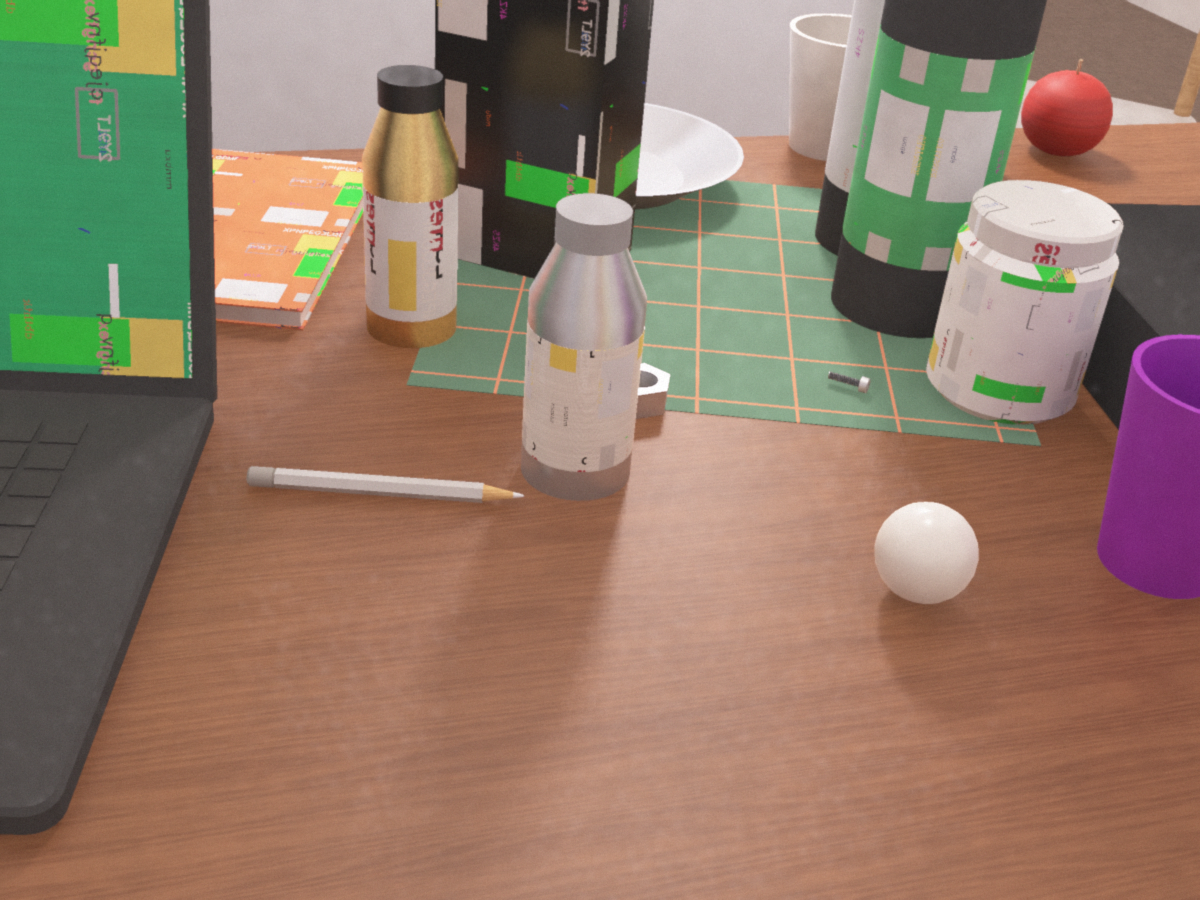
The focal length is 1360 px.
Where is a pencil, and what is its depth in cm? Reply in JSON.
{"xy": [375, 485], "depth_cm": 57.0}
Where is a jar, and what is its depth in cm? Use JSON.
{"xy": [1024, 301], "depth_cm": 61.7}
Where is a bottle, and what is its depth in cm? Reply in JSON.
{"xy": [583, 354], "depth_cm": 54.2}
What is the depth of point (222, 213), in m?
0.768
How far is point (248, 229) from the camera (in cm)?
75.3
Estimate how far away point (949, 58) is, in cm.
64.4
